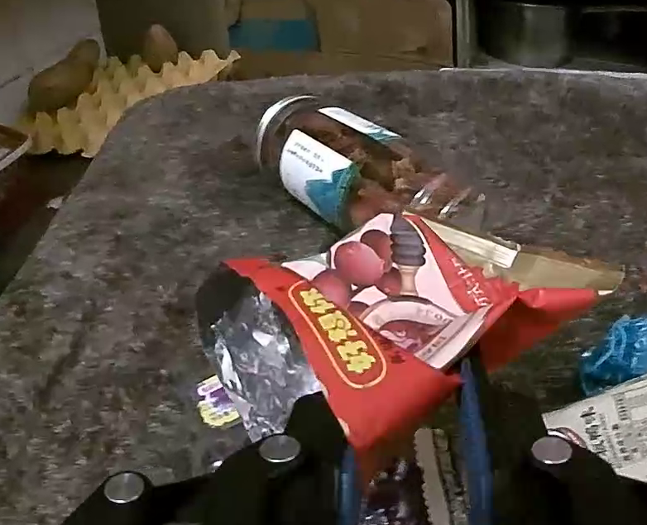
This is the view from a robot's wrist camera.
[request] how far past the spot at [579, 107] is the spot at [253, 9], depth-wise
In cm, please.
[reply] 37.3
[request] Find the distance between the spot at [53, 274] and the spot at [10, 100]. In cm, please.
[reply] 54.2
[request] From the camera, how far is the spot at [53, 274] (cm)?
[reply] 27.8
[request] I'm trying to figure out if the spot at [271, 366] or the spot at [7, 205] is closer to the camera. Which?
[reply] spot at [271, 366]
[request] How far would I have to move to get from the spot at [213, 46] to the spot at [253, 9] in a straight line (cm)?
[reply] 8.6
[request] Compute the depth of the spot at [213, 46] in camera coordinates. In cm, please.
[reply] 74.3
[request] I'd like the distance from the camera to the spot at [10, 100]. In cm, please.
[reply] 64.3
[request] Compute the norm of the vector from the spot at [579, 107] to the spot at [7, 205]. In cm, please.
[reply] 56.4
